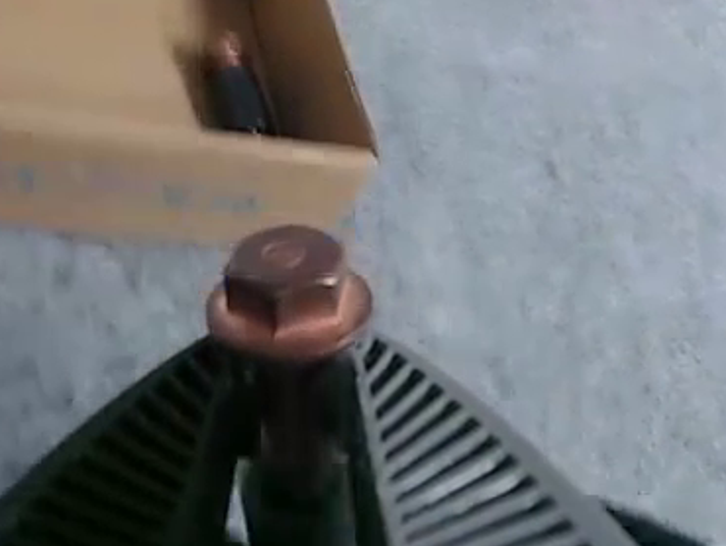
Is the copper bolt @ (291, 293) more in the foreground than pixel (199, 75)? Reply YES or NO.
YES
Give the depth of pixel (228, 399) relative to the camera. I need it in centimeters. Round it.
12 centimeters.
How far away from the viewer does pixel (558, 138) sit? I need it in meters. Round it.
Approximately 0.42 meters.
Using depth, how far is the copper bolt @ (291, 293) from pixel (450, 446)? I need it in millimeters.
I'd say 28 millimeters.
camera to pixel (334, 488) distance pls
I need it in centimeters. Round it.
Roughly 12 centimeters.
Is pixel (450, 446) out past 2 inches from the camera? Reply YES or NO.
YES
